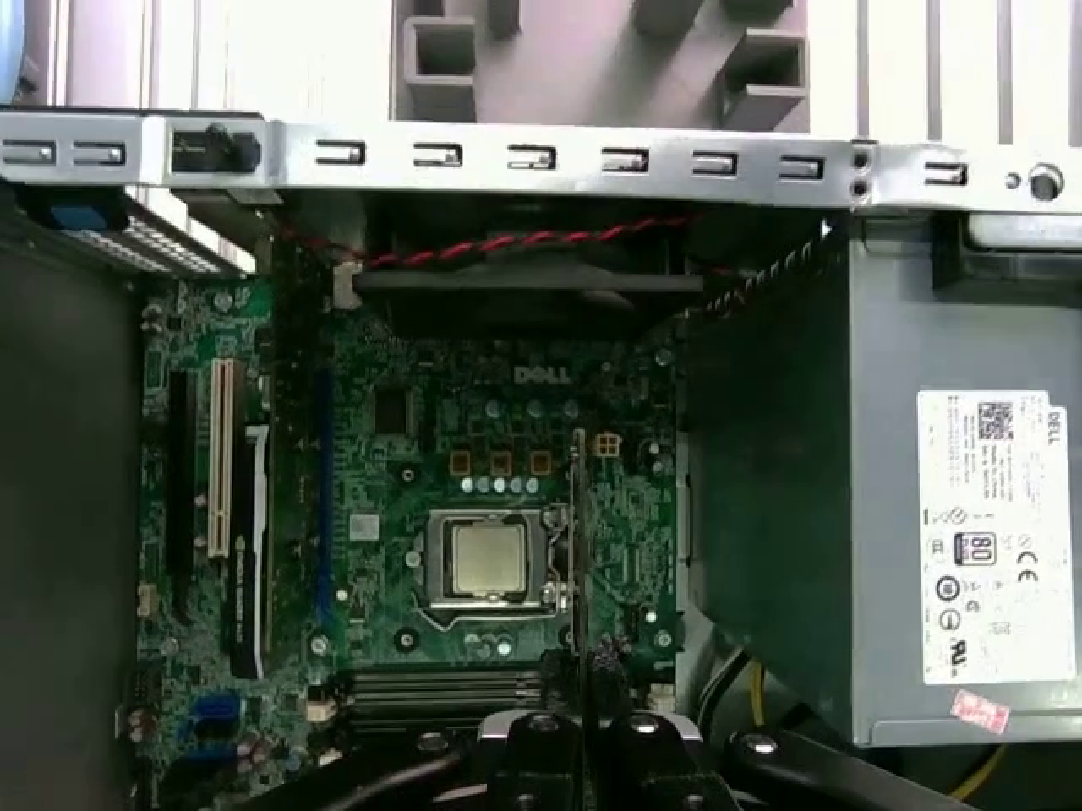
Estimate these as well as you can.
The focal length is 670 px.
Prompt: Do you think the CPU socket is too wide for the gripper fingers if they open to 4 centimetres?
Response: Yes.

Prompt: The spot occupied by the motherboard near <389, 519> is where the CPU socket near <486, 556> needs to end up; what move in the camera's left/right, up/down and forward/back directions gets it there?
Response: Left by 4 centimetres / up by 2 centimetres / forward by 0 centimetres.

